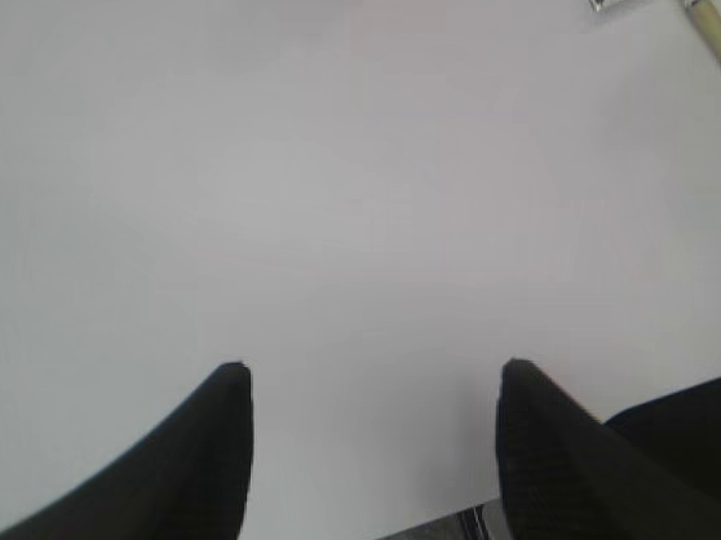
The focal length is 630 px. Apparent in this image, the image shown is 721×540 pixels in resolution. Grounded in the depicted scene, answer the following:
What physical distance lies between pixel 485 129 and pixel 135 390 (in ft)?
0.841

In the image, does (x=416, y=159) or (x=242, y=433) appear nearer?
(x=242, y=433)

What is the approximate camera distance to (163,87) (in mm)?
376

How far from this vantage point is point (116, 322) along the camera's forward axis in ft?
1.251

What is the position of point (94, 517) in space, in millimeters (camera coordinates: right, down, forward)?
(-30, 27, 73)

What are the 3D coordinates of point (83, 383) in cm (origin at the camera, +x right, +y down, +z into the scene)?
(-16.4, 6.7, 38.3)

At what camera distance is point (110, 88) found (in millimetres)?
378

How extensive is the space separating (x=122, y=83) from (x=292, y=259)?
0.147m

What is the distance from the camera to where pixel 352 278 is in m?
0.372

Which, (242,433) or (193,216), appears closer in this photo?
(242,433)

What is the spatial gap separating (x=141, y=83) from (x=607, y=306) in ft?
0.991

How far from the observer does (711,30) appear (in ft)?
1.149

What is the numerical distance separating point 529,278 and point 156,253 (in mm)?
219

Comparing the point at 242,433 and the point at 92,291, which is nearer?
the point at 242,433

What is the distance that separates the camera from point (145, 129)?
377 millimetres

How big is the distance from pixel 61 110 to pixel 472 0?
0.826 feet

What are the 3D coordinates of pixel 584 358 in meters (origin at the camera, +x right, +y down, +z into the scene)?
(0.128, 0.050, 0.366)

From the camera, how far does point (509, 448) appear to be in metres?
0.111

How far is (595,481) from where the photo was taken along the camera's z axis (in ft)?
0.261

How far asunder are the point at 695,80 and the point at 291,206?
24.1 centimetres

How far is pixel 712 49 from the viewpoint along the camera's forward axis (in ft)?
1.168
